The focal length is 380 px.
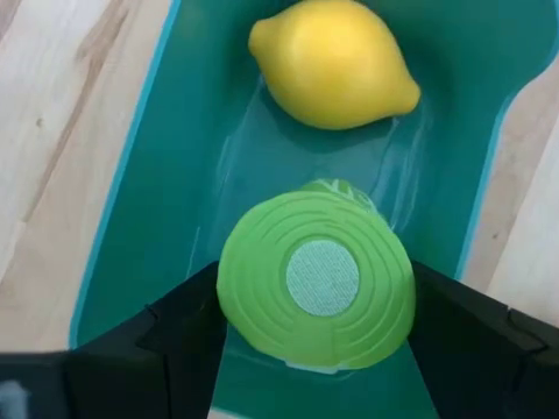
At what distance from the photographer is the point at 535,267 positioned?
0.501 ft

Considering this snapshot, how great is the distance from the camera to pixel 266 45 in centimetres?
12.4

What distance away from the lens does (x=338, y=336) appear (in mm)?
87

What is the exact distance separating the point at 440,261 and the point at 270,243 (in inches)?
2.66

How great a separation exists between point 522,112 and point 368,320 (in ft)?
0.405

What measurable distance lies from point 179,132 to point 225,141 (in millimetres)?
33

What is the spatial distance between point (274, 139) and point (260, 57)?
36 mm

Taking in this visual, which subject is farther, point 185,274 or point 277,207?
point 185,274

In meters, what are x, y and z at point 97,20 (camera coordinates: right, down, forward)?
(-0.079, -0.082, 0.163)

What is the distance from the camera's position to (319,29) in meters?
0.117

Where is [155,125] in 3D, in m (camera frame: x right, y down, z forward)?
(-0.036, -0.024, 0.110)

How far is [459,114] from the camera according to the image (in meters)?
0.139

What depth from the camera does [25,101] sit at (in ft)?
0.532

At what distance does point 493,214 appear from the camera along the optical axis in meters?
0.154

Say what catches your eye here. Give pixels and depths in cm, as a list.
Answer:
- yellow lemon (333, 63): 11.9 cm

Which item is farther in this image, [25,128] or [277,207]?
[25,128]

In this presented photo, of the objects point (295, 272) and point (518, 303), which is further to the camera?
point (518, 303)

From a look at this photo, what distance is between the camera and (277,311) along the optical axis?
0.087 meters
